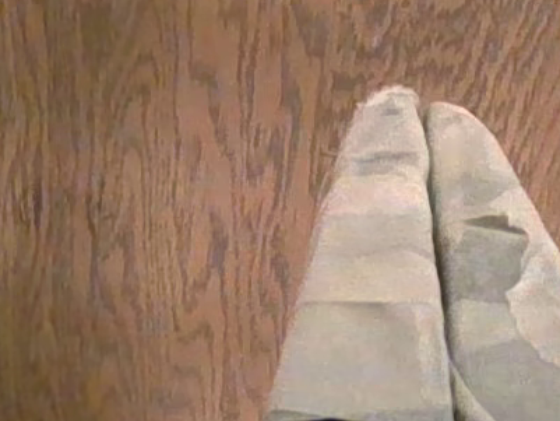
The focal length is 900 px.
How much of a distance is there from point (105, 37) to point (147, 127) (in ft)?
0.19

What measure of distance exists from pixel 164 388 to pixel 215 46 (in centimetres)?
20.9

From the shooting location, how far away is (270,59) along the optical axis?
53.6 centimetres

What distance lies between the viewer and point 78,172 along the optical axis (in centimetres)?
54.9

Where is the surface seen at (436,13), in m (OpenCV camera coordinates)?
(0.093, -0.117, 0.527)

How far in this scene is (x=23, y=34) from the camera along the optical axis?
54.1 centimetres

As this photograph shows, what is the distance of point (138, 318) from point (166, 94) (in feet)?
0.45

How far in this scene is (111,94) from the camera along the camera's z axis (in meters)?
0.54

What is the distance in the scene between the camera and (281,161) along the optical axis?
54.2cm

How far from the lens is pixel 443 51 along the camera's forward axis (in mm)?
529

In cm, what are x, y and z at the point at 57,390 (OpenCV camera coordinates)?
(-13.4, 10.9, 56.5)

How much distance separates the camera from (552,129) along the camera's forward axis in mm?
532

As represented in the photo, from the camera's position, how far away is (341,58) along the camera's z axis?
533 mm

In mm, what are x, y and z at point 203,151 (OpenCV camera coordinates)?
(-45, -35, 544)

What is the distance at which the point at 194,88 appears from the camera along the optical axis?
1.771 ft
